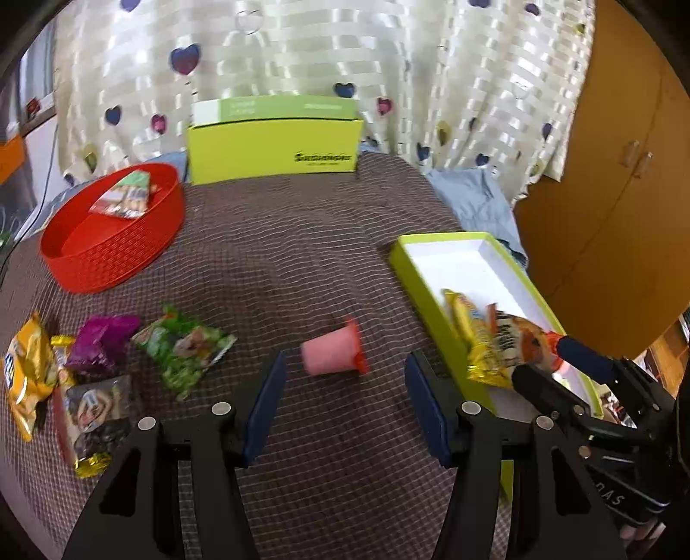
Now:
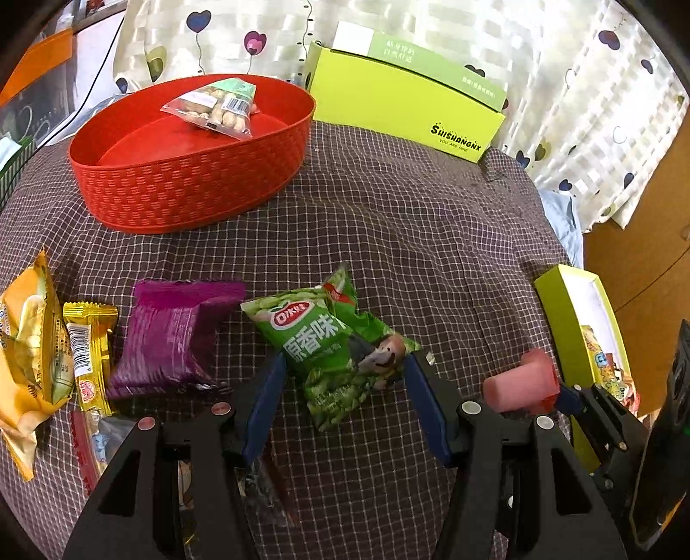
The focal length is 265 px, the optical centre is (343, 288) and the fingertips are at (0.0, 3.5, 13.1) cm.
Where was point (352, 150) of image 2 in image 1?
[219, 202]
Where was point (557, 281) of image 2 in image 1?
[400, 252]
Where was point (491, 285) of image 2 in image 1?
[327, 274]
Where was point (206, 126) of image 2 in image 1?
[118, 215]
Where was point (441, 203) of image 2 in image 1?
[285, 221]
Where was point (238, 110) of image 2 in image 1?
[138, 197]
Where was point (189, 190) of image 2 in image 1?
[110, 261]
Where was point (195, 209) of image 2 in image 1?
[115, 272]
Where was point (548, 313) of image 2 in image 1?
[404, 284]
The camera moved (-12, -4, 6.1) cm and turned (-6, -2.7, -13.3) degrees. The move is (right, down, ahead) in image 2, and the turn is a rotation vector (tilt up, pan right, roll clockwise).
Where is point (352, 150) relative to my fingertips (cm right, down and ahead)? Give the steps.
In image 1: (219, 202)
Lens distortion: too large to triangulate
Estimated depth ≈ 24.3 cm
Right of the camera ≈ 0.9 cm
Down from the camera ≈ -14.0 cm
Offset = (right, down, depth) − fingertips = (0.9, -14.0, 24.3) − (0.0, 3.5, 13.1) = (0.9, -17.5, 11.2) cm
Between the fingers? no
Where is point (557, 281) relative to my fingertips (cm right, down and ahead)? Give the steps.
In image 1: (400, 252)
Lens distortion: too large to triangulate
Estimated depth ≈ 18.5 cm
Right of the camera ≈ 19.7 cm
Down from the camera ≈ -0.6 cm
Offset = (right, down, depth) − fingertips = (19.7, -0.6, 18.5) − (0.0, 3.5, 13.1) = (19.7, -4.1, 5.4) cm
Between the fingers? no
